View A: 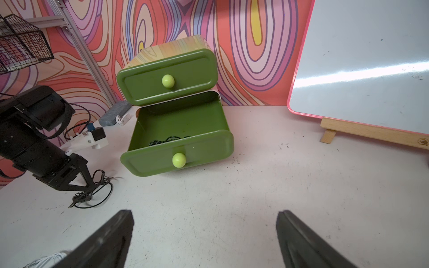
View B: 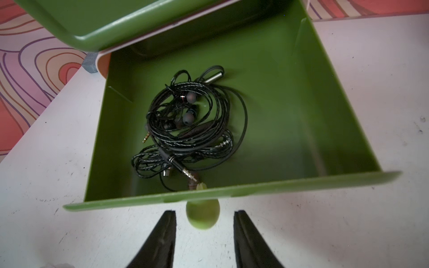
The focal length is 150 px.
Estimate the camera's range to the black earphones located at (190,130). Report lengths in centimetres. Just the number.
13.2
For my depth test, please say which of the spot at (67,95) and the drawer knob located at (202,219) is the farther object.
spot at (67,95)
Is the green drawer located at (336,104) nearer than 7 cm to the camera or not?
no
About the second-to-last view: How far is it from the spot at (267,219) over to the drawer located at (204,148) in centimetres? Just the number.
15.6
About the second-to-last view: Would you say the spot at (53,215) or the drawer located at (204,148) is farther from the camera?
spot at (53,215)
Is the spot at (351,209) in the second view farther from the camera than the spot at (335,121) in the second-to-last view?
no
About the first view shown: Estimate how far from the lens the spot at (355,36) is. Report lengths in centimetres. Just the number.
29.5
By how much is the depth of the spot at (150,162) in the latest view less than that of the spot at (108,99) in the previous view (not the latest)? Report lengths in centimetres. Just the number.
65.2
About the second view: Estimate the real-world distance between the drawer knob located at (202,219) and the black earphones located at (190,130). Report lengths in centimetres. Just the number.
6.6
